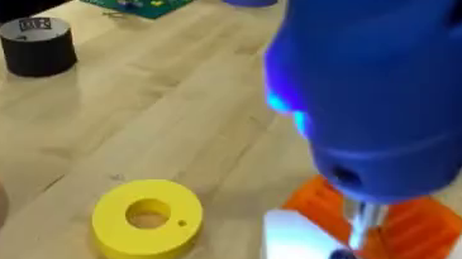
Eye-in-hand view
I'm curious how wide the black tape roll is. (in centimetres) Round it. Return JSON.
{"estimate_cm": 8}
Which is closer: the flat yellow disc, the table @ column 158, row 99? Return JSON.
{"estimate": "flat yellow disc"}
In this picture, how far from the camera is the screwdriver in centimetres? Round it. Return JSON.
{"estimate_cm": 9}
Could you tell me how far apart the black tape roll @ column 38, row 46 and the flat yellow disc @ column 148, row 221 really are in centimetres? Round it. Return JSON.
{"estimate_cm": 31}
